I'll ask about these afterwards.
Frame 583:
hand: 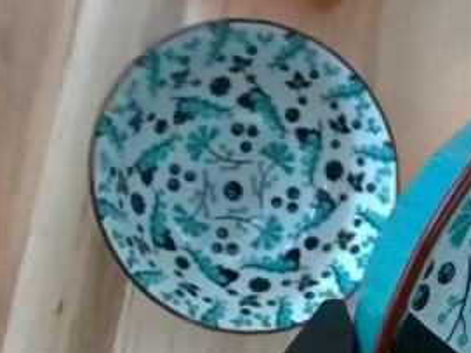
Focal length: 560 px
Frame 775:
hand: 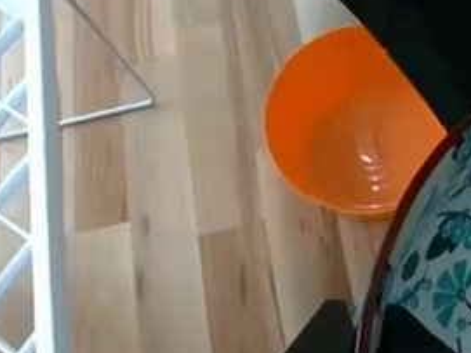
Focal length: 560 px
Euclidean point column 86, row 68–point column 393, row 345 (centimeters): 42.7
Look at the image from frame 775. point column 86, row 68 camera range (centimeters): 47.0
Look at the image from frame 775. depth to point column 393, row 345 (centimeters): 8.1
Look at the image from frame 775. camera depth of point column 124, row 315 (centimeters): 37.2
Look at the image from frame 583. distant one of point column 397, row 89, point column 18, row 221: point column 397, row 89
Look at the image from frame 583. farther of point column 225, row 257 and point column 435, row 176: point column 225, row 257
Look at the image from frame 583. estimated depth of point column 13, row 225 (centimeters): 25.6
